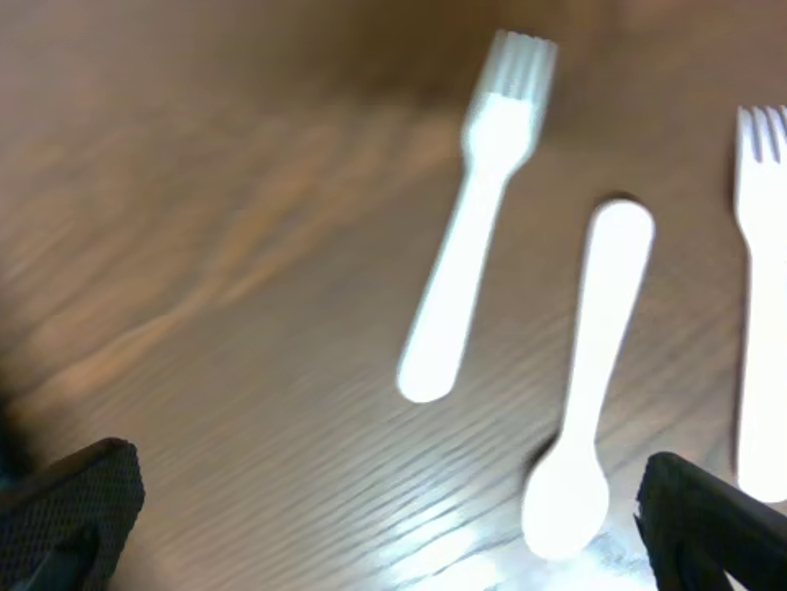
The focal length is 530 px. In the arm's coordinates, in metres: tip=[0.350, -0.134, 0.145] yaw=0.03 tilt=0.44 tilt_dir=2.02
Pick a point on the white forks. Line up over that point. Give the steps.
White forks: pixel (473, 214)
Spot straight below the gripper: (448, 360)
Offset right in the image ~ 0.010 m
Offset up in the image ~ 0.067 m
Image right, in the arm's axes = (cos(yaw), sin(yaw)) = (cos(0.03), sin(0.03)) = (1.000, 0.030)
Image up, in the arm's axes = (-sin(yaw), cos(yaw)) = (-0.030, 1.000)
Move = offset right * image right + offset up * image up = 0.010 * (1.000, 0.030) + 0.067 * (-0.030, 1.000) = (0.008, 0.067) m
Goal = tip + move = (0.350, -0.134) + (0.008, 0.067) = (0.358, -0.067) m
Length of the move = sqrt(0.008**2 + 0.067**2) = 0.067 m
Lined up already (within 0.02 m)? 0.067 >= 0.02, so no
